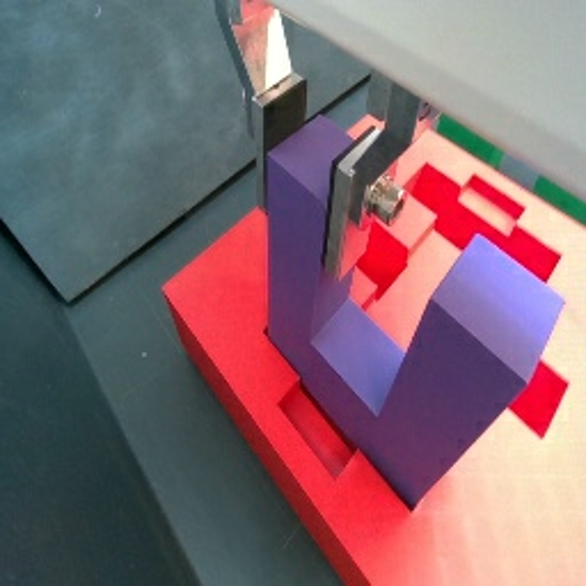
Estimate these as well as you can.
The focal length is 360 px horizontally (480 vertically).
At what distance from the camera does the rectangular cutout at column 319, row 429 appear? A rough figure will do.
20 centimetres
Judging from the image, how far is the rectangular cutout at column 319, row 429 from point column 58, row 264? A rough figure will do.
23 centimetres
I'd like to know the distance between point column 429, row 484 and point column 342, row 94. A rough figure will do.
36 centimetres
Which of point column 429, row 484 and point column 385, row 298 is at the greater distance from the camera?
point column 385, row 298
Calculate the distance from point column 385, row 298 to point column 243, row 561. A rough figure will do.
14 centimetres
Where along the depth axis is point column 209, row 236, counting from the camera? A rough figure will do.
32 centimetres
Compute the depth of point column 243, row 561 in camera coordinates. A rough figure will do.
20 centimetres
Which is closer: point column 337, row 273, point column 58, row 264?
point column 337, row 273
